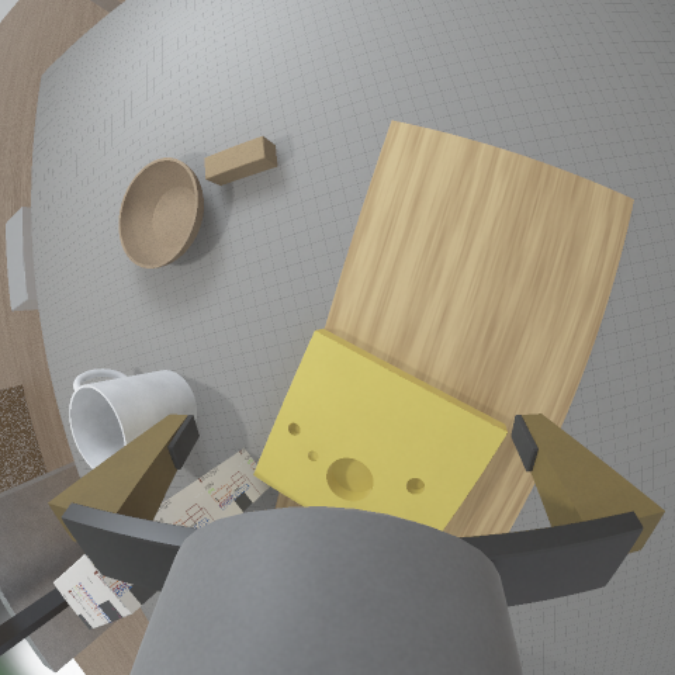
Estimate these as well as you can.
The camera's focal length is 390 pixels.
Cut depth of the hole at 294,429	0.3 in
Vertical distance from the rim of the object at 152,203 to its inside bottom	1.4 in
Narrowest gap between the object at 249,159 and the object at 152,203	0.3 in
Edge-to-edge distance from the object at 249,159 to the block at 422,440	7.1 in
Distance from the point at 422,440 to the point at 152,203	16.6 in
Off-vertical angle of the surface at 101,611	90 deg
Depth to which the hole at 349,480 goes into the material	0.8 in
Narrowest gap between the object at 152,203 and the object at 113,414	4.8 in
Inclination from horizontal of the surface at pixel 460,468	0 deg
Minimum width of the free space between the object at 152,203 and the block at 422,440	6.7 in
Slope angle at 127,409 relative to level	88 deg
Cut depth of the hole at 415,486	0.4 in
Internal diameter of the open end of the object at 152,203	4.8 in
